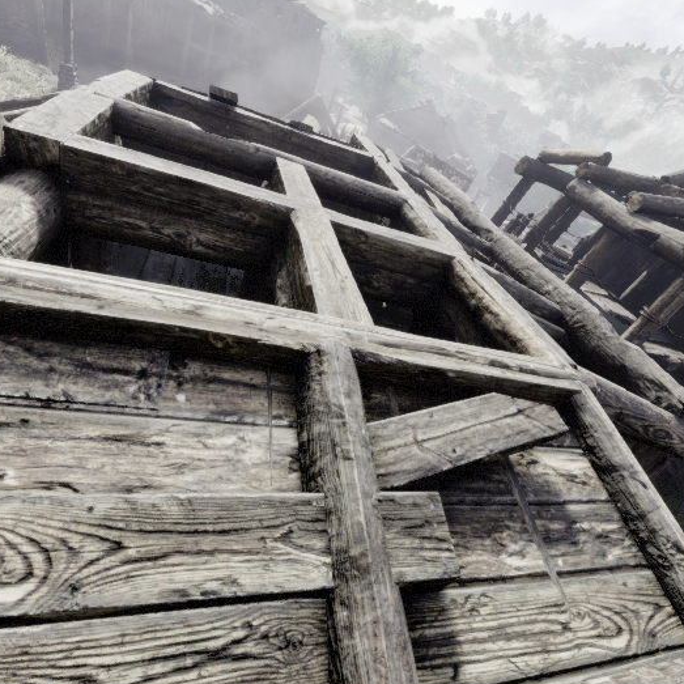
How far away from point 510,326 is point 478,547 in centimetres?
243

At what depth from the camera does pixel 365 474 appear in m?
2.08

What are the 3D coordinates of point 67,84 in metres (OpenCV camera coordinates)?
(-12.22, -11.52, 19.32)

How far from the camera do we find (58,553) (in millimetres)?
1564

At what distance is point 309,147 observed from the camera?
835 centimetres

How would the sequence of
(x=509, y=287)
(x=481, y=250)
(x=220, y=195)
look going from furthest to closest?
(x=481, y=250), (x=509, y=287), (x=220, y=195)

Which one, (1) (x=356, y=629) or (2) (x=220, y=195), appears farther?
(2) (x=220, y=195)

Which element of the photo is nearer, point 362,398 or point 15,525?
point 15,525

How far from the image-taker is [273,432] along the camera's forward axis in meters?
2.27

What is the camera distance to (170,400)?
2.18 m

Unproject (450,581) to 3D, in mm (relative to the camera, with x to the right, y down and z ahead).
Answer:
(548, 1199, 2072)

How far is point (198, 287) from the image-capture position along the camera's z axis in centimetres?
842

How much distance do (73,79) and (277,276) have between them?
21819 millimetres

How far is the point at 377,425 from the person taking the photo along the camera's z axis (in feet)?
8.07

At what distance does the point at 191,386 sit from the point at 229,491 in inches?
24.0

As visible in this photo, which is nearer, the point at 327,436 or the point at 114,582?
the point at 114,582

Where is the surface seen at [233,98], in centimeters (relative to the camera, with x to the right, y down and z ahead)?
(-190, -430, 750)

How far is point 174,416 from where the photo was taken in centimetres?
213

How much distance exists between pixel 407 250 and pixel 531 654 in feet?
13.2

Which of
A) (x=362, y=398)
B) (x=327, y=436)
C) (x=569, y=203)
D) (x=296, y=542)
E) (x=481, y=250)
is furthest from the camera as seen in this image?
(x=569, y=203)

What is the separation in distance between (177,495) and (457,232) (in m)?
6.83

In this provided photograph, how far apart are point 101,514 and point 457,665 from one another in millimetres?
1640

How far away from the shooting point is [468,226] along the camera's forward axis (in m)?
8.66
